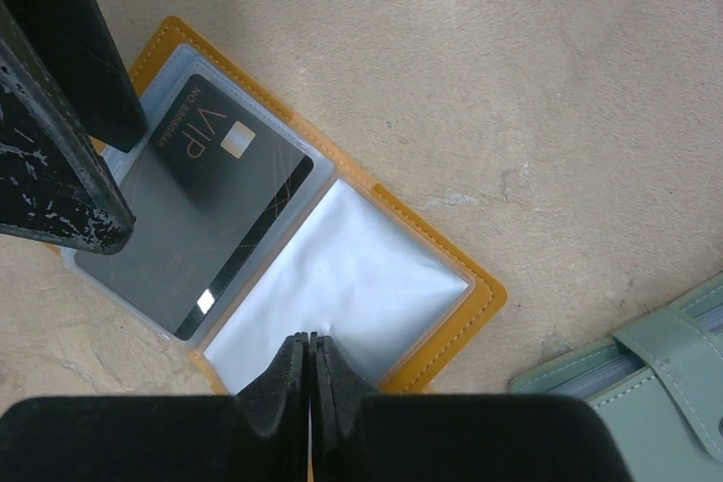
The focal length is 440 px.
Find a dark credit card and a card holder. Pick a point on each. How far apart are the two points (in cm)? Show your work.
Dark credit card: pixel (218, 173), depth ~ 16.1 cm
Card holder: pixel (345, 271), depth ~ 16.0 cm
Gap in the image plane ~ 5.9 cm
Depth gap = 16.1 - 16.0 = 0.1 cm
Distance = sqrt(gap in the image plane**2 + depth gap**2) = sqrt(5.9**2 + 0.1**2) = 5.9 cm
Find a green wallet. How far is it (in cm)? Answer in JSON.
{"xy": [651, 375], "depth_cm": 14.1}
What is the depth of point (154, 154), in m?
0.162
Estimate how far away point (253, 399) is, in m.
0.085
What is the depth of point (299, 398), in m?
0.089
